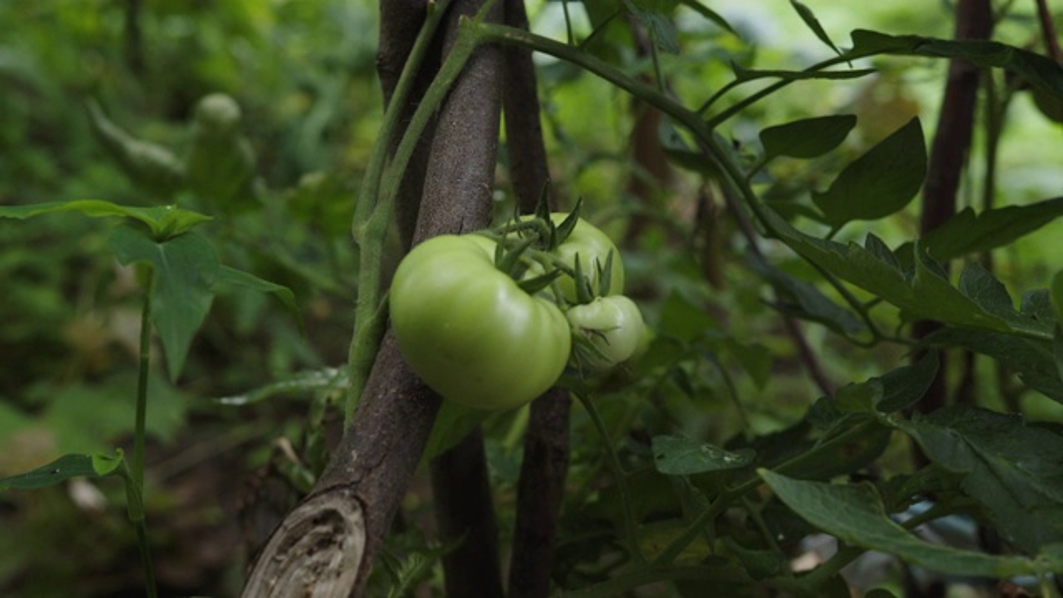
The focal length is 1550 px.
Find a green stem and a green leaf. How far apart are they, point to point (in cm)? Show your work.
Green stem: at (641, 93), depth ~ 67.6 cm
Green leaf: at (884, 534), depth ~ 53.0 cm
Gap across the image ~ 18.5 cm
Depth gap = 67.6 - 53.0 = 14.6 cm
Distance = sqrt(gap across the image**2 + depth gap**2) = sqrt(18.5**2 + 14.6**2) = 23.6 cm
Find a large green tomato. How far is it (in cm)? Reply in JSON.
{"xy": [475, 326], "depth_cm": 52.3}
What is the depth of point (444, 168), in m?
0.614
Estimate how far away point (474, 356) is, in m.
0.528
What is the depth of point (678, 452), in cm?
59.0
